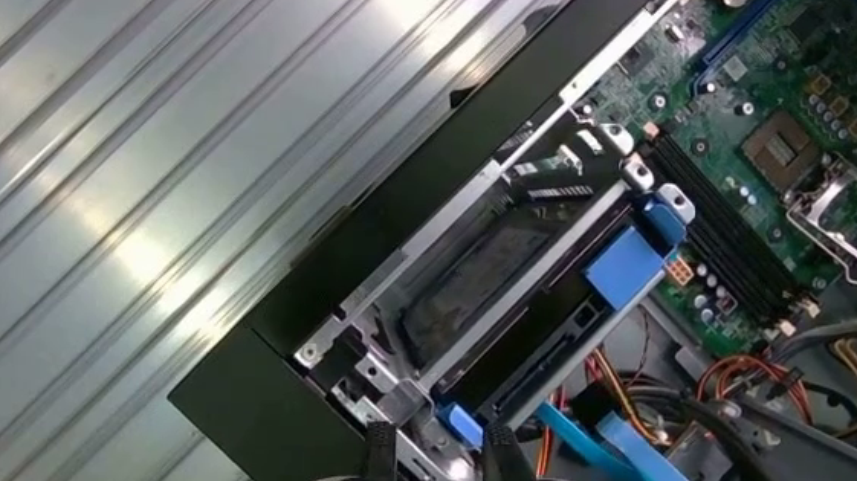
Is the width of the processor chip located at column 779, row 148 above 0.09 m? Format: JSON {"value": false}
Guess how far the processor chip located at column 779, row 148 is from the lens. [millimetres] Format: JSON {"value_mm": 377}
